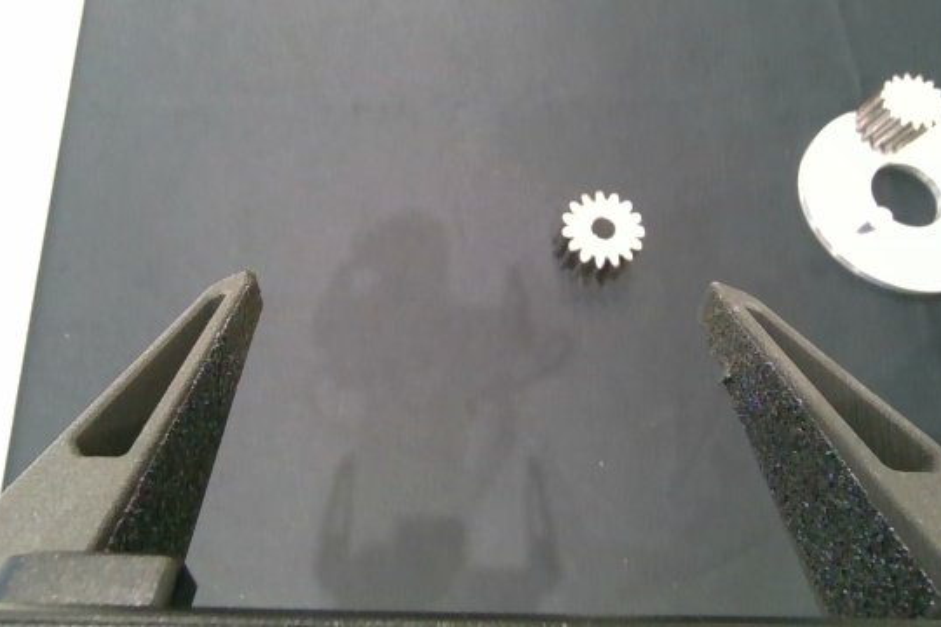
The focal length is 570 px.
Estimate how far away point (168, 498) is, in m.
0.08
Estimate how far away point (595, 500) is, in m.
0.33
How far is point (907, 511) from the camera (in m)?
0.07
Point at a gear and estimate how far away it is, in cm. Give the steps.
Location: (598, 237)
Opposite edges: (571, 269), (625, 200)
Apparent size = √((625 − 571)² + (269 − 200)²) = 88 px
Real size ≈ 5.4 cm
Distance = focal length × real size ÷ apparent size = 570 × 5.4 ÷ 88 = 35.0 cm
